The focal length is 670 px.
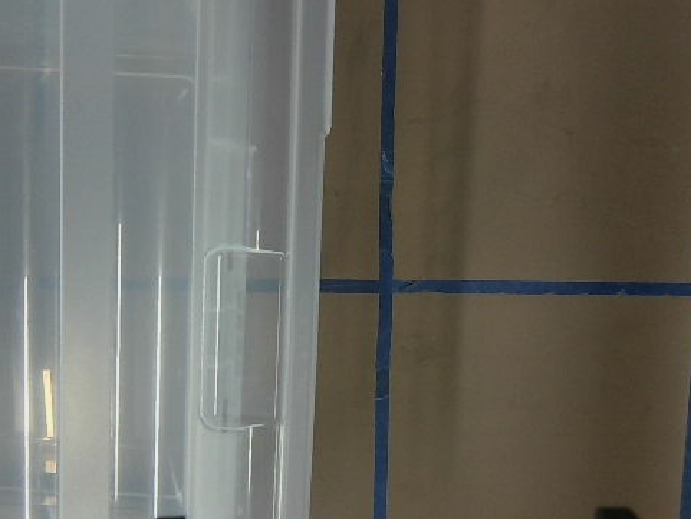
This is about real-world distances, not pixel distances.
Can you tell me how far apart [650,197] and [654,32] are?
0.387 feet

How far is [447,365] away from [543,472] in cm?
11.3

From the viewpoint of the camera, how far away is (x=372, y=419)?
50.2 cm

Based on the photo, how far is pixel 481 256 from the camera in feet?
1.63

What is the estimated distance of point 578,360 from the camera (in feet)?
1.65

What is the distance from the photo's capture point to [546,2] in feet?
1.59

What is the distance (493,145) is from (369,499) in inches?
11.08

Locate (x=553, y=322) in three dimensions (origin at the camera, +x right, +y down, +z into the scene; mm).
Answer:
(156, 48, 501)

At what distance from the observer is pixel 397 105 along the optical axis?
0.49 meters

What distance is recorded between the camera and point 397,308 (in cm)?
49.7

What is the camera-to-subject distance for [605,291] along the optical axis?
0.50 meters

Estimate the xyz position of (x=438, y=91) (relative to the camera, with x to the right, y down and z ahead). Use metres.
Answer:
(0.067, -0.121, 0.487)

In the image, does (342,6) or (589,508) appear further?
(589,508)

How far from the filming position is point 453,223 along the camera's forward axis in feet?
1.62

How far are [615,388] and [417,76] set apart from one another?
0.28 meters

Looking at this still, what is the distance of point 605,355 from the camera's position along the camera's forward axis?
0.50m

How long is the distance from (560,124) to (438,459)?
26.5cm

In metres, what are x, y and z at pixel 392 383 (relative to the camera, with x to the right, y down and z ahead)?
(0.036, 0.093, 0.501)

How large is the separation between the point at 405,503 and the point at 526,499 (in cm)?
9.3
